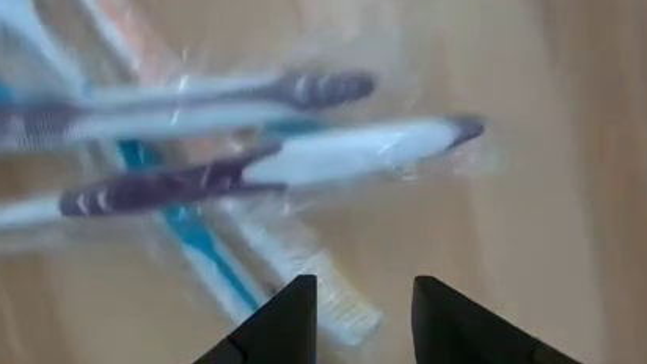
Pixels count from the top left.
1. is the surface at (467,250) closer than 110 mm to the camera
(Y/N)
N
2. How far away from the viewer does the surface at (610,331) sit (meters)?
The surface at (610,331) sits about 0.20 m away.
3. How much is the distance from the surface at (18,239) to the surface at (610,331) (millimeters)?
Somewhere around 212 mm.
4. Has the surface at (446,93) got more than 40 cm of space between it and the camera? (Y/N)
N
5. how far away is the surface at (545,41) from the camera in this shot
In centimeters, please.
Looks like 18 cm.
